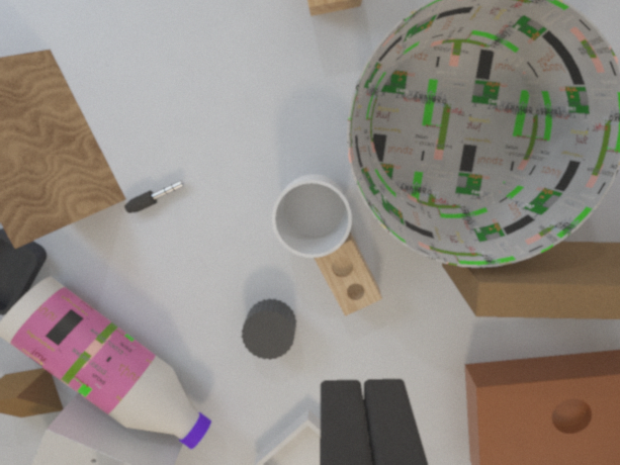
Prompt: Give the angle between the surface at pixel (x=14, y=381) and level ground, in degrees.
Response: 90°

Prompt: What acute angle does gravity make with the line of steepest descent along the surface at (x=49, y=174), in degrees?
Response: 35°

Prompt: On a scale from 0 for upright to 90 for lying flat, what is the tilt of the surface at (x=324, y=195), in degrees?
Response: 90°

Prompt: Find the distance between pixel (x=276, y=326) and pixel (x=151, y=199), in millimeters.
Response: 155 mm

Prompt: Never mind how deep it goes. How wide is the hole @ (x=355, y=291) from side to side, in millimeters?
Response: 16 mm

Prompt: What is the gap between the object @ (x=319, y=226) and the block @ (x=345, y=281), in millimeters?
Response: 6 mm

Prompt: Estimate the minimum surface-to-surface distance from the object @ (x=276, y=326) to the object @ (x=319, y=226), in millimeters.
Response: 65 mm

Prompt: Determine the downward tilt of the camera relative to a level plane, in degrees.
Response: 75°

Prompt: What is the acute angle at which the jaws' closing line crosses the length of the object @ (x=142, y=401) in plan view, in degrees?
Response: 42°

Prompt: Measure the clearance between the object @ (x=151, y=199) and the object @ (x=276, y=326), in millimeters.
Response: 125 mm

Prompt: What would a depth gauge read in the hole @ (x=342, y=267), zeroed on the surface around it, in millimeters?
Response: 5 mm

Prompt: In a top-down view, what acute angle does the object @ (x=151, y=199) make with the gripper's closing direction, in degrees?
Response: 23°

